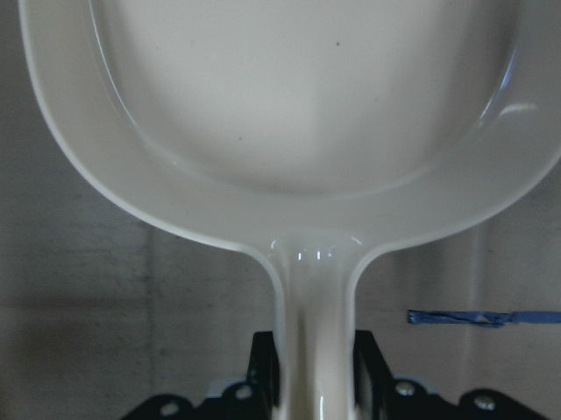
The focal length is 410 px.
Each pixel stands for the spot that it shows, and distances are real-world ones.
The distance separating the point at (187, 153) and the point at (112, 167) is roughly 4.1 centimeters.
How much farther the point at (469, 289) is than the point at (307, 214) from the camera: 12.2 centimeters.
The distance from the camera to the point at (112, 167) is 17.4 centimeters.
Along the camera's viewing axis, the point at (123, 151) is 18.9 centimeters out.
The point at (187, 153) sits 20.5 centimeters from the camera.
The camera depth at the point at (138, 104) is 20.1 centimeters.
